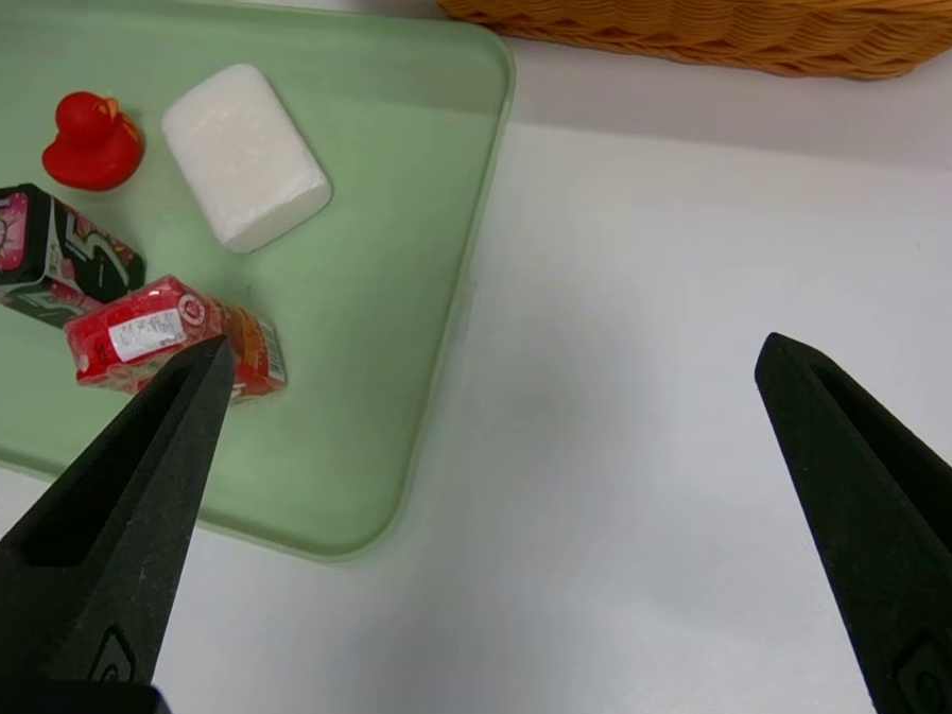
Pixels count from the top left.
one word, left or right: which side of the white block at [237, 144] is the black gum box at [33, 258] on in the picture?
left

With respect to the black gum box at [33, 258], what is the relative position of the red carton at [166, 316] along the camera's left/right, up/down and forward/back axes?
right: 6.8 cm, down: 2.8 cm and back: 3.5 cm

Is the white block at [237, 144] too wide to fit between the fingers when they open to 11 cm?
no

